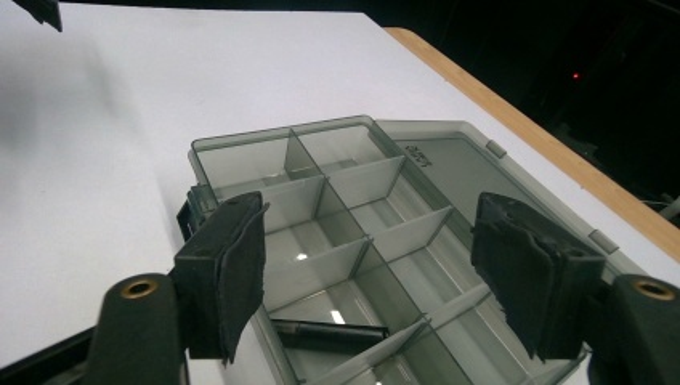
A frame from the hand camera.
How far from the camera would you say the small dark pin at (326, 332) is? Approximately 168 millimetres.
depth of the box at (337, 210) I'd estimate 200 millimetres.
which is deeper the spot at pixel (639, 166) or the spot at pixel (29, 185) The spot at pixel (639, 166), it's more distant.
How far does the spot at pixel (199, 129) lie from the point of view of this shot? Maybe 275 millimetres.
How far away from the viewer does the spot at pixel (432, 238) sit? It's 228 millimetres away.
